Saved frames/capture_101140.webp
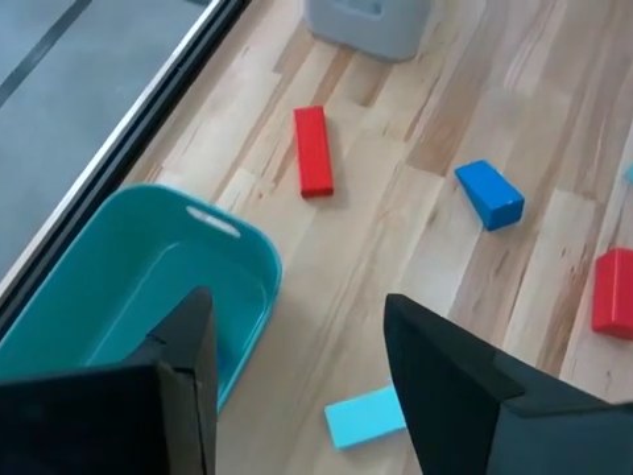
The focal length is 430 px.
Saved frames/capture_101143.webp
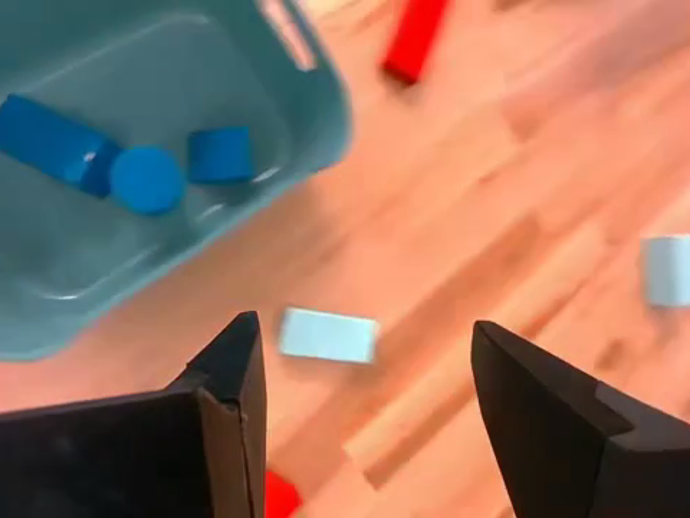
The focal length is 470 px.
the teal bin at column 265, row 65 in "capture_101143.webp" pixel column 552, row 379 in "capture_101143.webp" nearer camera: pixel column 552, row 379 in "capture_101143.webp"
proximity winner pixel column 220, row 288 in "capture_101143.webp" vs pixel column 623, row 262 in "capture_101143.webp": pixel column 220, row 288 in "capture_101143.webp"
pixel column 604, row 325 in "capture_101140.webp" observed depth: 321 millimetres
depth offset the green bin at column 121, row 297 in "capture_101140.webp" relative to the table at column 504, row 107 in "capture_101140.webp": -68 millimetres
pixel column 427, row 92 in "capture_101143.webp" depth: 342 millimetres
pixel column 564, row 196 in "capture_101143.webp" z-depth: 380 millimetres
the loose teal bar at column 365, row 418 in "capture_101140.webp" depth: 305 millimetres
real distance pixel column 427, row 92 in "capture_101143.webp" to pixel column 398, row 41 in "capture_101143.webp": 43 millimetres
